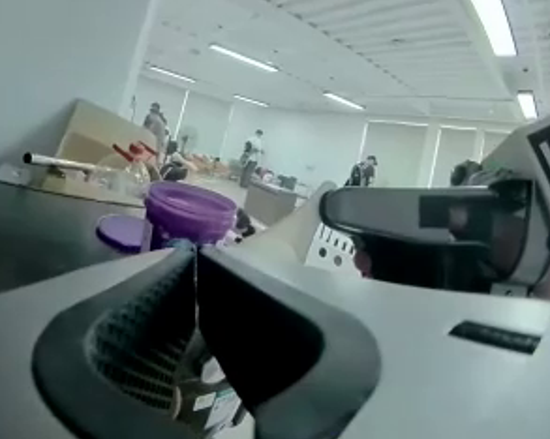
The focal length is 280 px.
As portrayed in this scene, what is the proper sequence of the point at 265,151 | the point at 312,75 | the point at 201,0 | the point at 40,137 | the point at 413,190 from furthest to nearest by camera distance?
1. the point at 265,151
2. the point at 312,75
3. the point at 201,0
4. the point at 40,137
5. the point at 413,190

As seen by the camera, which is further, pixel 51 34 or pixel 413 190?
pixel 51 34

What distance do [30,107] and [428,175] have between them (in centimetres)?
578.2

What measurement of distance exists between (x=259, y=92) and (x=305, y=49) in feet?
5.796

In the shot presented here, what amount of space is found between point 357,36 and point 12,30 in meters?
3.439

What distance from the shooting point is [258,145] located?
5.339m

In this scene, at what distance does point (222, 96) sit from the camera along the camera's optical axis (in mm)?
4803

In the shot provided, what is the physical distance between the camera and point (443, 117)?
494.7 cm

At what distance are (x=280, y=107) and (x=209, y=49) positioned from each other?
73.22 inches

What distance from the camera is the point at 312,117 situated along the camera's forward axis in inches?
210.20

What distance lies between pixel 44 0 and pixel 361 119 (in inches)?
212.82

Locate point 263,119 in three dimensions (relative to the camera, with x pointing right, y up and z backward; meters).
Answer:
(-0.158, 1.842, -5.151)

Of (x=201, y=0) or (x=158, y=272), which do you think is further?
(x=201, y=0)

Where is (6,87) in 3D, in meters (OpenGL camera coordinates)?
(-1.384, 0.583, -0.934)

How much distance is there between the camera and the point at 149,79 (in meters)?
4.405

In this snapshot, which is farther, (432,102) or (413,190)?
(432,102)

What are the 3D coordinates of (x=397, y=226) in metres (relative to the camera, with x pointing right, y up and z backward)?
(0.073, -0.007, -0.180)

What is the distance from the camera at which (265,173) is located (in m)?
5.477

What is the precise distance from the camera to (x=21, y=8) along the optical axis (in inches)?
30.75

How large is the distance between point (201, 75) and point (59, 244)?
5095mm

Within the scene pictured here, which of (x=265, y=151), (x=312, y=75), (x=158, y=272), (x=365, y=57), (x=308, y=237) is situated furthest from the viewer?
(x=265, y=151)

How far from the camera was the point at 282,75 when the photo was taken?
453.5cm

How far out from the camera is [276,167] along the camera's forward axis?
5.484 m
